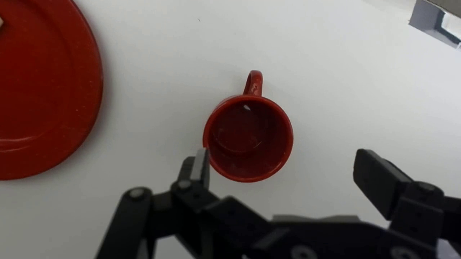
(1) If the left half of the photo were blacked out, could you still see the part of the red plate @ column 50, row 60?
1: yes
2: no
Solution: 2
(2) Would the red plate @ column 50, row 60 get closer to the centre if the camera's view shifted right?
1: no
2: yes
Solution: 1
